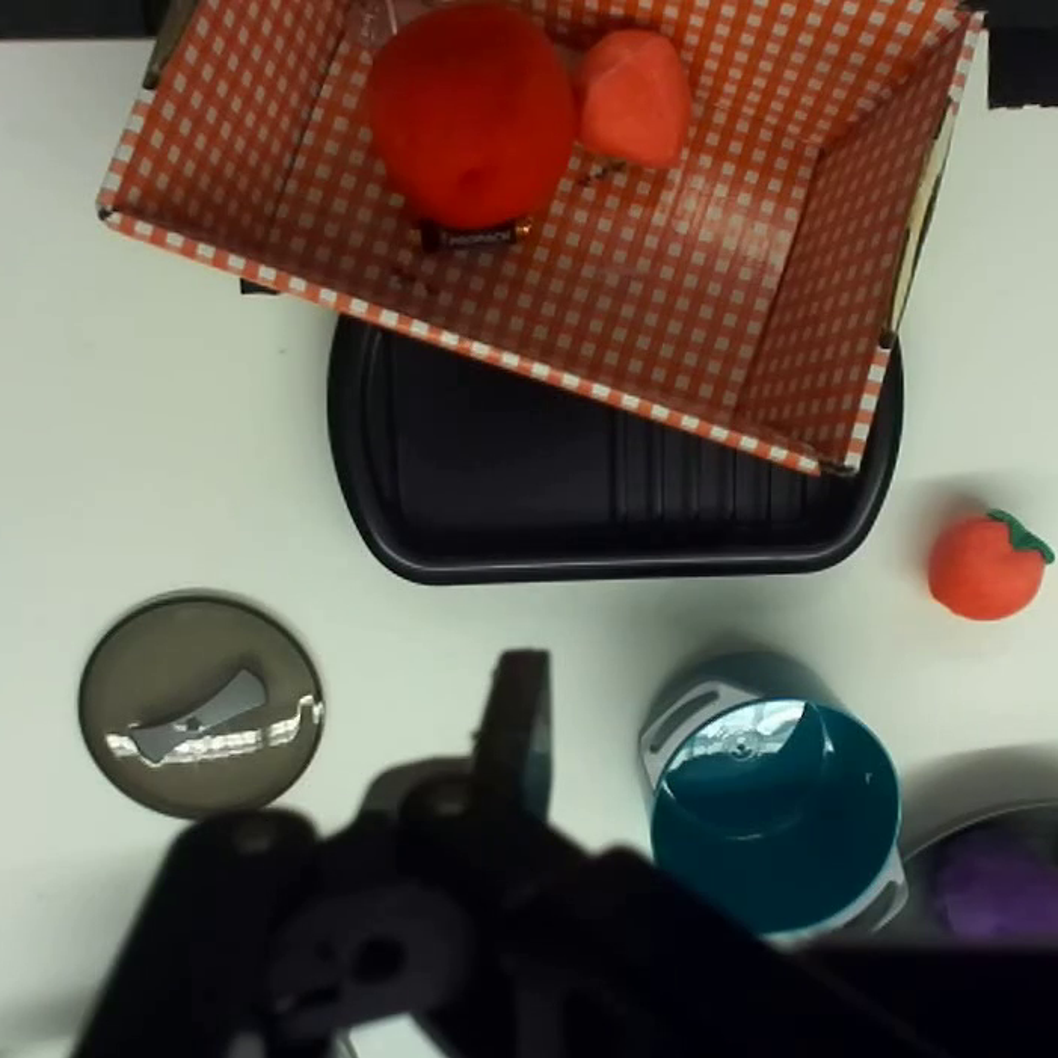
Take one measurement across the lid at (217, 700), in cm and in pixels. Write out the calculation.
Physical size ≈ 11.3 cm
Edge pixels: (80, 723), (318, 684)
Apparent size = √((318 − 80)² + (723 − 684)²) = 241 px
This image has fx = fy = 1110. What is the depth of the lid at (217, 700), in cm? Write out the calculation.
Depth = focal length × physical size / apparent size = 1110 × 11.3 / 241 = 52.0 cm
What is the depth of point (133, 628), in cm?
52.1
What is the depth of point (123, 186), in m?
0.364
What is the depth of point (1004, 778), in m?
0.593
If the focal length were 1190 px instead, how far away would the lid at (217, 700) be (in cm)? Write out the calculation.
Depth = focal length × physical size / apparent size = 1190 × 11.3 / 241 = 55.8 cm
